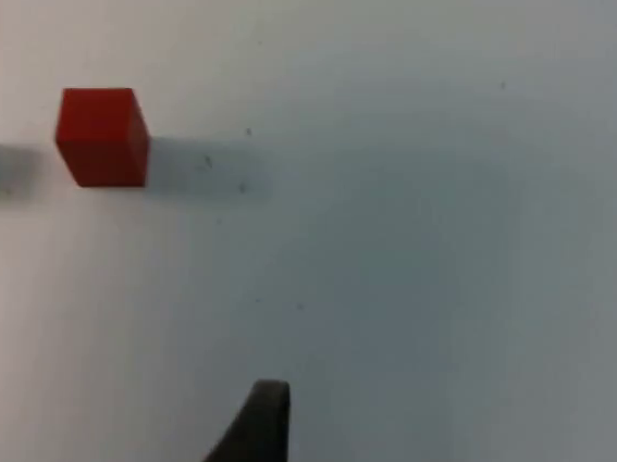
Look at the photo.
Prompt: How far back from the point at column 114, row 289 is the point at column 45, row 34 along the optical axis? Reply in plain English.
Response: Looks like 13.8 cm.

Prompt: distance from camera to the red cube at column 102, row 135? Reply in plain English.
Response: 45.7 cm, roughly.

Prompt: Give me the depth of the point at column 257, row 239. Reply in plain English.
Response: I'd say 46.8 cm.

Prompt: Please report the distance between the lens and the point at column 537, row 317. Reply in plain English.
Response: Looks like 43.3 cm.

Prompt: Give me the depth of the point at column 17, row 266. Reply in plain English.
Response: 45.9 cm.

